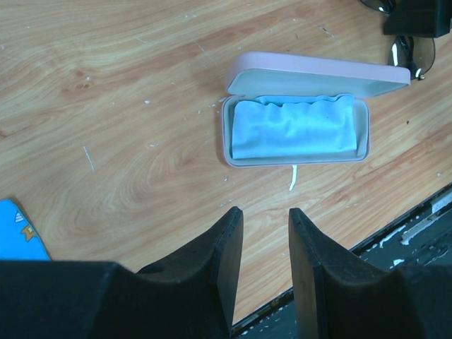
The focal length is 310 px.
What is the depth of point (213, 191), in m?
0.30
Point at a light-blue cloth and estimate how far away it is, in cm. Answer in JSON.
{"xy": [286, 126], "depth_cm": 31.2}
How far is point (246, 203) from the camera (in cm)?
31.3
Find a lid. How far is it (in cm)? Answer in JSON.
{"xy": [265, 73], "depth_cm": 23.3}
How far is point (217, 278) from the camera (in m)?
0.08
